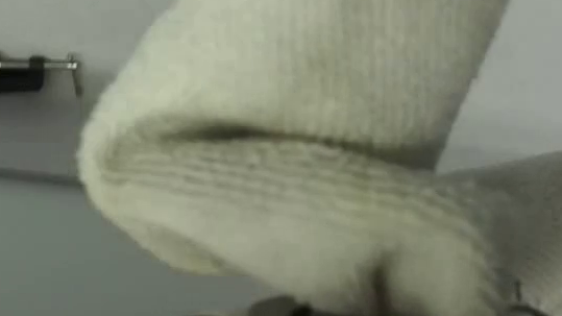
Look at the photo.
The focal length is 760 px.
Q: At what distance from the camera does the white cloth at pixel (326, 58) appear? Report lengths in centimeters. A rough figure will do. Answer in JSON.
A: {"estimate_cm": 13}
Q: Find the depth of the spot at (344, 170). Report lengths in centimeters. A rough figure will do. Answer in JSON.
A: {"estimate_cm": 13}
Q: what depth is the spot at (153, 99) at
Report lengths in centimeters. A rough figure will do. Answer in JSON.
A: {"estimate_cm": 14}
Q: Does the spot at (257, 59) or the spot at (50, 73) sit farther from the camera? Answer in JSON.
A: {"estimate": "spot at (50, 73)"}
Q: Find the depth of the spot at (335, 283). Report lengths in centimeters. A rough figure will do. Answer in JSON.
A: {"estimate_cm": 13}
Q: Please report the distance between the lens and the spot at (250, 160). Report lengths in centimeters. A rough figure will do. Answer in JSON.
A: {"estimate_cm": 13}
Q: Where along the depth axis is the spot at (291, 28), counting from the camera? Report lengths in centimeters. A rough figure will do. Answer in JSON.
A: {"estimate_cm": 13}
